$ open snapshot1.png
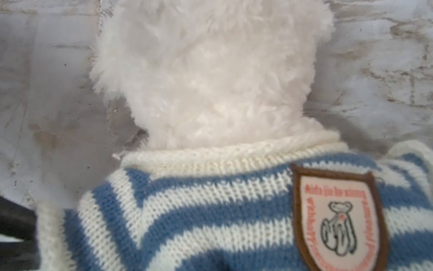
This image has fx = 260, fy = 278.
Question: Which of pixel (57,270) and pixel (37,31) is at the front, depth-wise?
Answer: pixel (57,270)

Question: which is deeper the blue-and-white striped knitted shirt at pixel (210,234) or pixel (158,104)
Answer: pixel (158,104)

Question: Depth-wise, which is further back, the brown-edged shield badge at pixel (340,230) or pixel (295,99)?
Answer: pixel (295,99)

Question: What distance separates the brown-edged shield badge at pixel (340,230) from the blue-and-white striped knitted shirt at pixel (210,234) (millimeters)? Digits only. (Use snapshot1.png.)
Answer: 42

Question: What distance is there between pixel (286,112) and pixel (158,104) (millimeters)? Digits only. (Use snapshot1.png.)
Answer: 53

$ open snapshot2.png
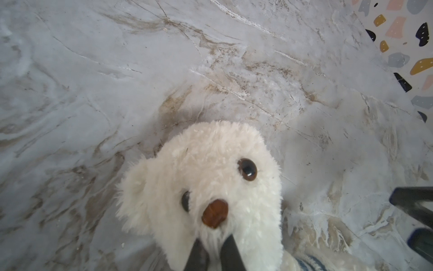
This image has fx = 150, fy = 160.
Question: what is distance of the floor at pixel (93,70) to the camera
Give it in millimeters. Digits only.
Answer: 178

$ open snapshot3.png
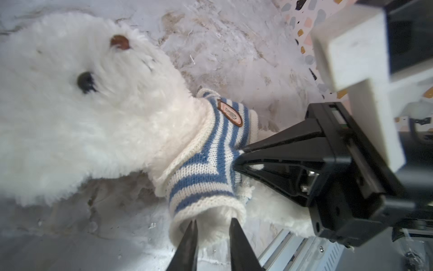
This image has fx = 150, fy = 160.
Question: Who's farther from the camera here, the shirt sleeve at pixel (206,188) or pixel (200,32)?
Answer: pixel (200,32)

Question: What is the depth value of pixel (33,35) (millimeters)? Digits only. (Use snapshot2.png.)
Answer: 171

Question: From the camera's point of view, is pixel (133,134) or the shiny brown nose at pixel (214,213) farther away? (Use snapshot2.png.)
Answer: pixel (133,134)

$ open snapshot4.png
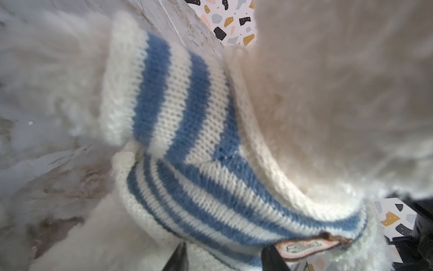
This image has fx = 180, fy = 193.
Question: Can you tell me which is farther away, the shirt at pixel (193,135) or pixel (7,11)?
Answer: pixel (7,11)

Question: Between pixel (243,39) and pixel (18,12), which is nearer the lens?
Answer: pixel (18,12)

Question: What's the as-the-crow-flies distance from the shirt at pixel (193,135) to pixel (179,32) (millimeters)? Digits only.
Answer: 436

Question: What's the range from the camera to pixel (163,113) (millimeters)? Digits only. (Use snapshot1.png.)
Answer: 111

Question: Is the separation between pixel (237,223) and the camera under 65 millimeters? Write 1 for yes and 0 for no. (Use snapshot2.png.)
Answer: 0

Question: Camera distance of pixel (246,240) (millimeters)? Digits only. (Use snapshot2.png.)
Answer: 92

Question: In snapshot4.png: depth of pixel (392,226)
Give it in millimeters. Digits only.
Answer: 506

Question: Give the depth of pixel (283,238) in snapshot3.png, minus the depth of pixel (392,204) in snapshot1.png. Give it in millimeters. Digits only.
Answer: 164

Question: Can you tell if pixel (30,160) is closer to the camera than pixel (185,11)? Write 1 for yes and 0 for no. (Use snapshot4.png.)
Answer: 1

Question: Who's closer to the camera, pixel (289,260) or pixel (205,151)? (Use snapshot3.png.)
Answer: pixel (205,151)

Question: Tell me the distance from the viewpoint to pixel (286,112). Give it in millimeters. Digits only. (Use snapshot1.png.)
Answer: 105

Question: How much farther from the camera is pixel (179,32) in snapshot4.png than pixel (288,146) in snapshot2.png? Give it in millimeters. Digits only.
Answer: 213

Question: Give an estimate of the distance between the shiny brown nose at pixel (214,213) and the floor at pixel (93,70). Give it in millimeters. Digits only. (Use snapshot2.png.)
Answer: 204

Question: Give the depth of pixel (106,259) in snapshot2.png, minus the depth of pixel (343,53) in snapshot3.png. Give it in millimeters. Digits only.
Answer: 67

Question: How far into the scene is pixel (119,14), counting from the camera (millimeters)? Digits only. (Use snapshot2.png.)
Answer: 205

